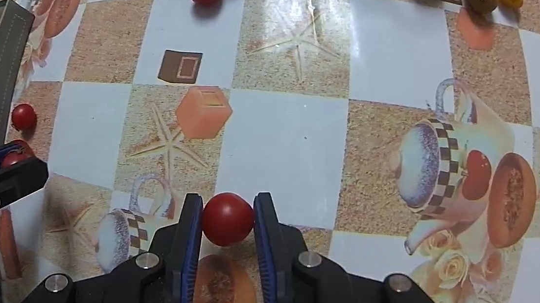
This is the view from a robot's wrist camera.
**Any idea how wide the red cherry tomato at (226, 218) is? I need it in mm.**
Roughly 20 millimetres.

